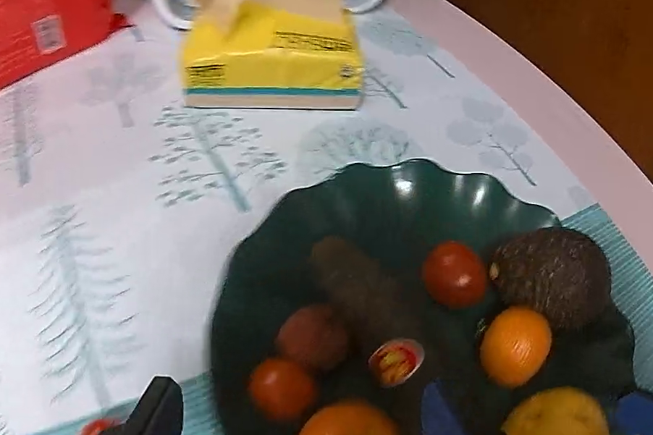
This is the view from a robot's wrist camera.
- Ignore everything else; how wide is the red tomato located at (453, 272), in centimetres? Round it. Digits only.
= 4
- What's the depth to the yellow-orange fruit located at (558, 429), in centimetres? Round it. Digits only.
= 16
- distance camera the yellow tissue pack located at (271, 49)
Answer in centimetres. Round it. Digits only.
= 28
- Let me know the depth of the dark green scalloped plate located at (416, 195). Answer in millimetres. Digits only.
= 262
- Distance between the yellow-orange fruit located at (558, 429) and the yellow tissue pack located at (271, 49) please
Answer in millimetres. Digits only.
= 286
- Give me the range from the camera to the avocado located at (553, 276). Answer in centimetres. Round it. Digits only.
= 20
